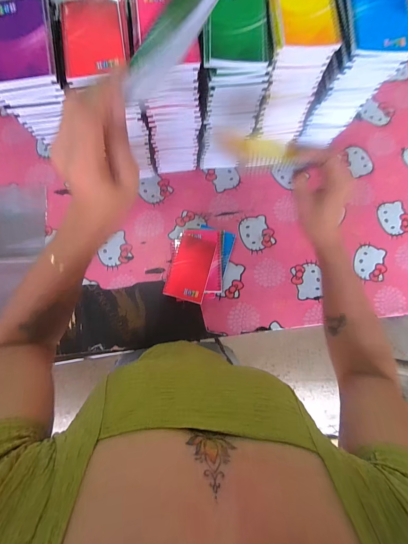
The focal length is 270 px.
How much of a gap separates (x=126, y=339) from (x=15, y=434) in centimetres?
35.6

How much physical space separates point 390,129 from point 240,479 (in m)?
0.824

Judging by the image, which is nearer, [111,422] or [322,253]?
[111,422]

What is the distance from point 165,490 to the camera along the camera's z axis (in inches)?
7.20

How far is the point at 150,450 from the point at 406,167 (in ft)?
2.631

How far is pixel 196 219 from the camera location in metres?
0.620

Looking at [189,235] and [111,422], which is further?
[189,235]

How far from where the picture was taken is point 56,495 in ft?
0.571

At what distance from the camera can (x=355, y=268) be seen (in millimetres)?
627

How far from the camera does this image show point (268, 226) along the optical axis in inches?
24.75

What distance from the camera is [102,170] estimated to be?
21.1cm

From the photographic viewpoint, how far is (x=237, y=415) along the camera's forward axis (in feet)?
0.819

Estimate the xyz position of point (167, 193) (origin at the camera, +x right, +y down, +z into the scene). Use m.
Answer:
(-0.085, -0.181, 0.627)

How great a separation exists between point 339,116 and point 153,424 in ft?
1.955

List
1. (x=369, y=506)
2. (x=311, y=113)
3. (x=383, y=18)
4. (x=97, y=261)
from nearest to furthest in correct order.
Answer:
(x=369, y=506) < (x=383, y=18) < (x=311, y=113) < (x=97, y=261)

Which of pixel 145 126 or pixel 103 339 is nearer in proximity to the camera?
pixel 145 126

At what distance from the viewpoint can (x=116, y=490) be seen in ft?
0.577

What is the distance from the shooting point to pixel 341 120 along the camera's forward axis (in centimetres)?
53.8

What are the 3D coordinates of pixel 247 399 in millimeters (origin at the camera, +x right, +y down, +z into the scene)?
(41, 122, 265)

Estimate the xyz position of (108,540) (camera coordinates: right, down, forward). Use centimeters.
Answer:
(-5.5, 15.2, 15.6)

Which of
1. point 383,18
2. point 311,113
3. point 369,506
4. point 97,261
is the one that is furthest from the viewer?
point 97,261

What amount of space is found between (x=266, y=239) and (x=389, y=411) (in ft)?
1.236

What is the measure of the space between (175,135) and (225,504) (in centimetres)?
53.0
